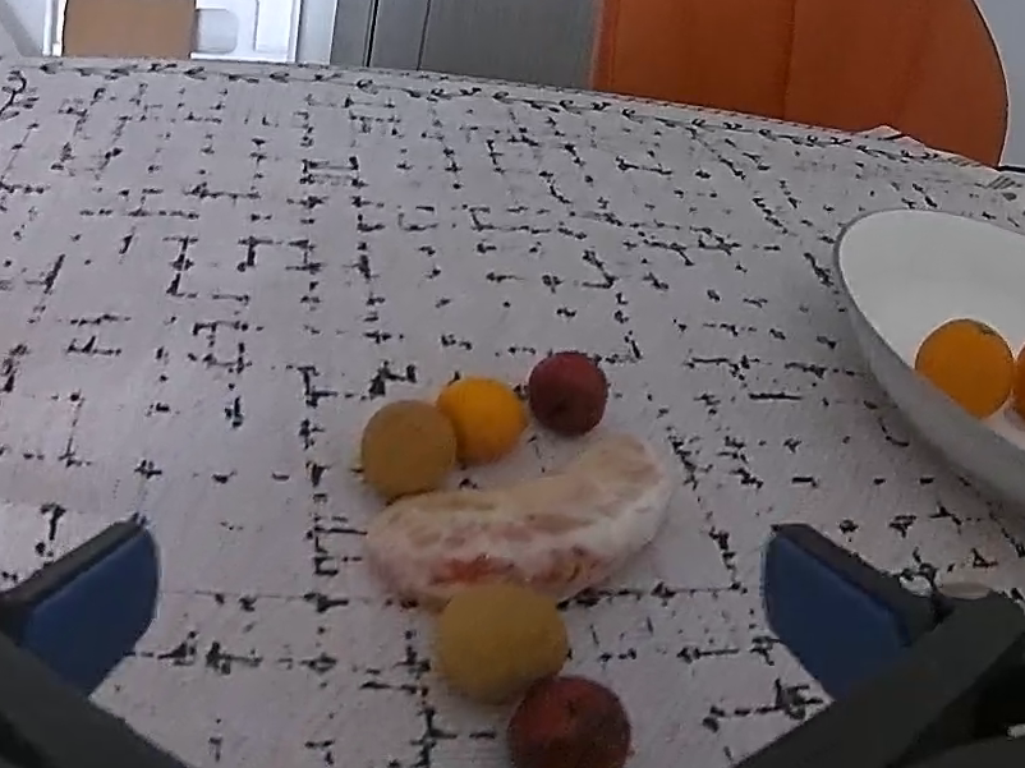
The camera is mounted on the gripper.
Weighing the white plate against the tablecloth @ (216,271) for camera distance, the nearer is the tablecloth.
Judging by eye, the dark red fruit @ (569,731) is 17.2 centimeters from the camera.
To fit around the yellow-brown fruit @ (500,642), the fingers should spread 2.8 centimeters.
